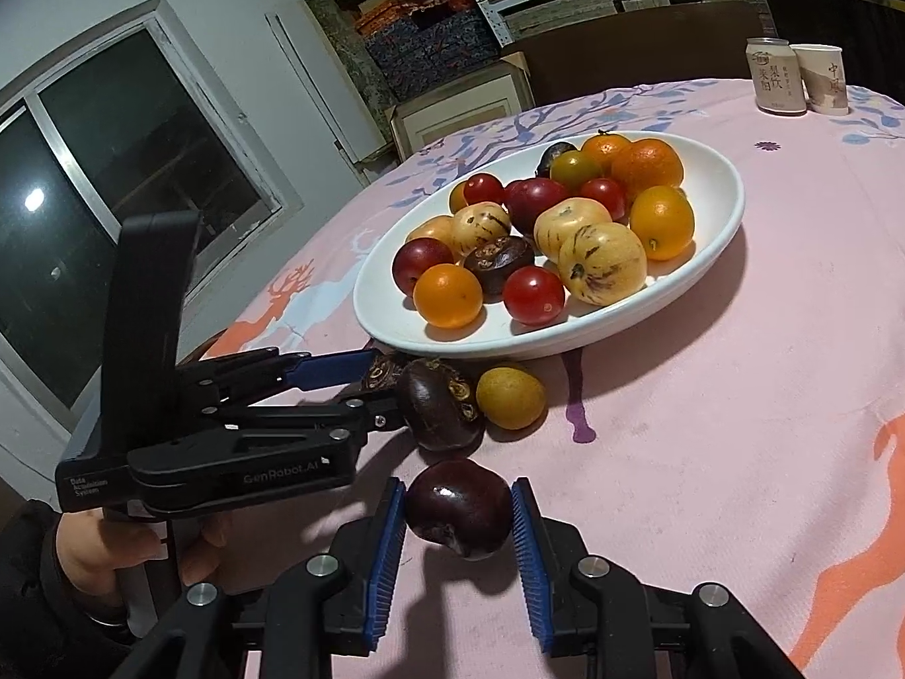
The physical width of the tomato near 535,295 comes out to 1.2 inches.
The yellow fruit near 510,394 has a width of 1.1 inches.
The picture puts the white plate near 712,184 at a depth of 7.4 inches.
From the camera's viewpoint, the closer of the yellow fruit near 510,394 and the dark fruit near 458,504 is the dark fruit.
